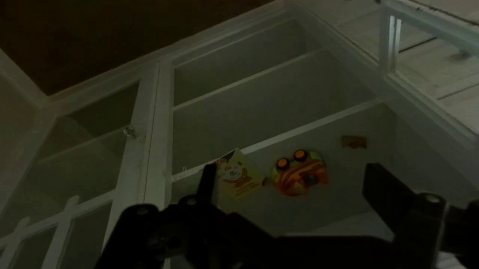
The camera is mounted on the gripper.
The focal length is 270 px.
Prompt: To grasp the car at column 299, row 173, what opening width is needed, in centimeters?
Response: 7.8 centimeters.

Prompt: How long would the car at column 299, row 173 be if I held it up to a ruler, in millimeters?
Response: 120 millimeters.

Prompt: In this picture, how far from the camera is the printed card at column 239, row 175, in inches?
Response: 24.4 inches.

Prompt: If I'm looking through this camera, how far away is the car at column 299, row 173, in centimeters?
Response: 57.8 centimeters.

